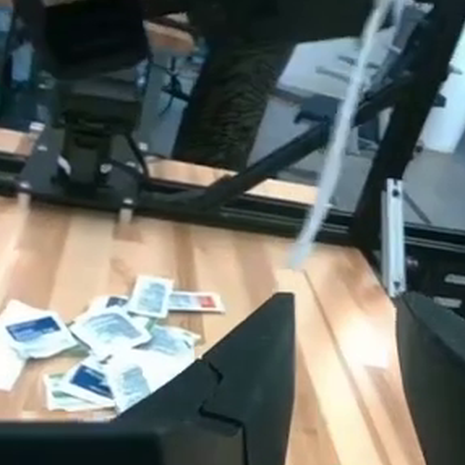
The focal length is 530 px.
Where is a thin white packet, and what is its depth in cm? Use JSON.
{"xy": [33, 329], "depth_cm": 40.9}
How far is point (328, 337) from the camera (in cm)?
52.1
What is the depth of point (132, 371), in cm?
40.3
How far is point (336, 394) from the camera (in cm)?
45.1
